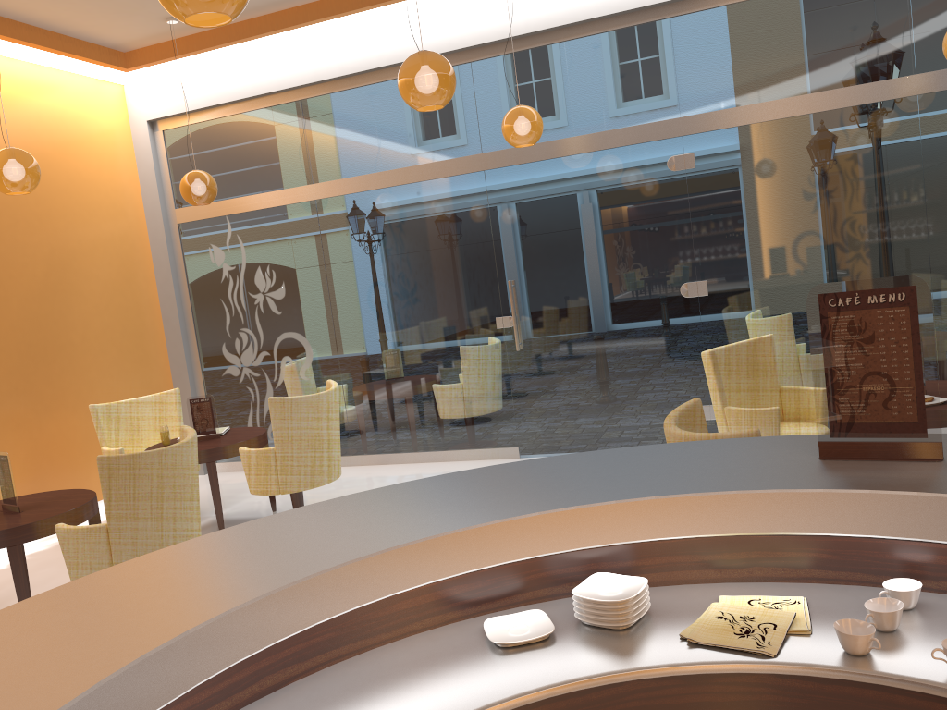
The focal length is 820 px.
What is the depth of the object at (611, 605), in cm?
187.9
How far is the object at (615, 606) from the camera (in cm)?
188.0
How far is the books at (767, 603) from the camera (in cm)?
179.6
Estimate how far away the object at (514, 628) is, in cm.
185.9
